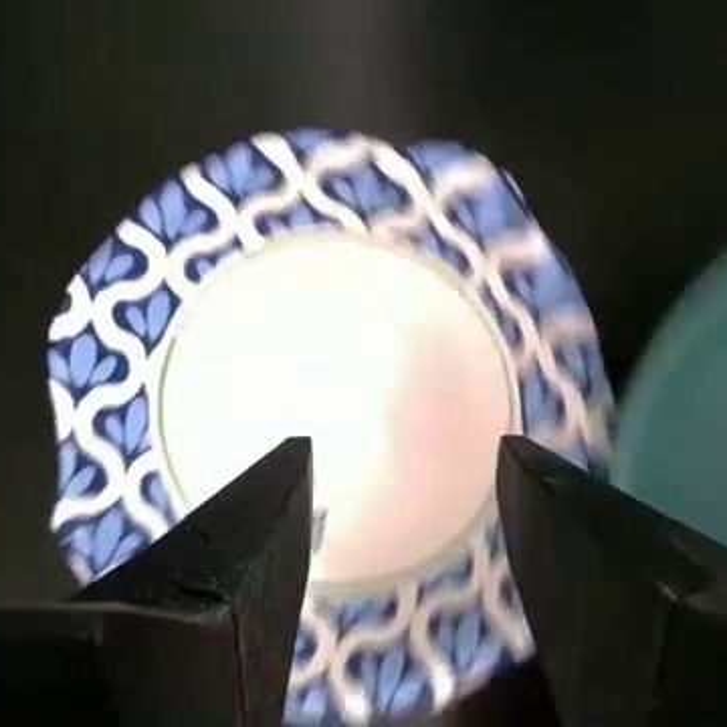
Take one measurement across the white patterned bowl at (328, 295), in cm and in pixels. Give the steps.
Real size ~ 17.5 cm
Edge pixels: (57, 428), (608, 428)
Size in pixels = 608 - 57 = 551 px
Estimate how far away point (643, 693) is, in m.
0.066
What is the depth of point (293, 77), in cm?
24.9
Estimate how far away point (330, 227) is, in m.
0.229
